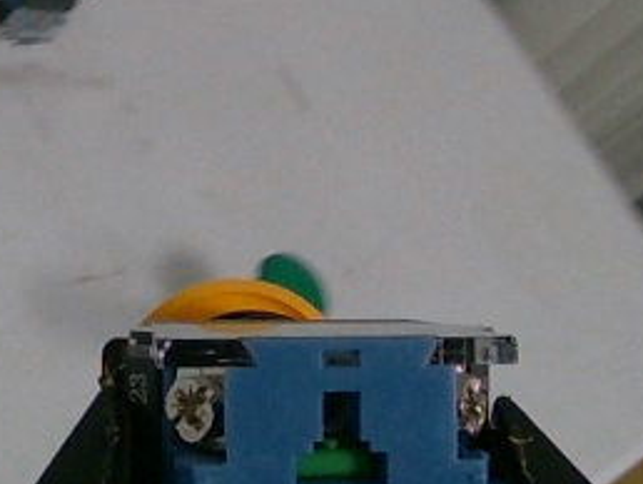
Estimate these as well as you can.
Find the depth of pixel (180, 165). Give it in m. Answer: about 0.551 metres
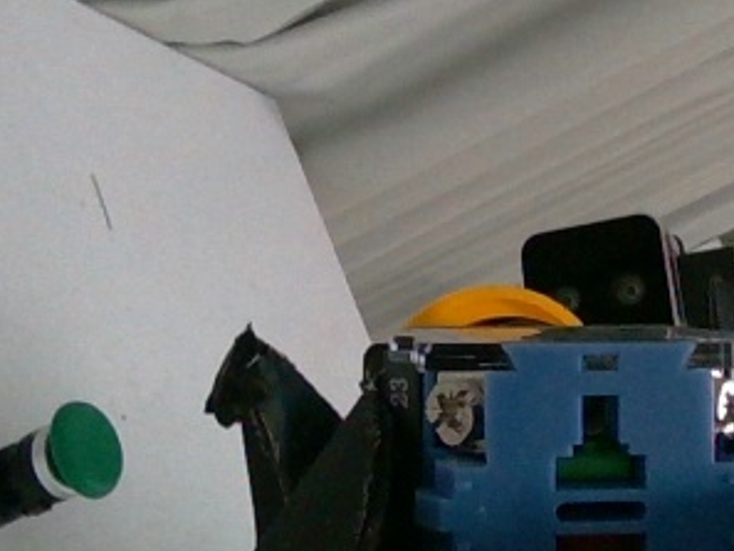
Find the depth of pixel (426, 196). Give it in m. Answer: about 1.119 metres
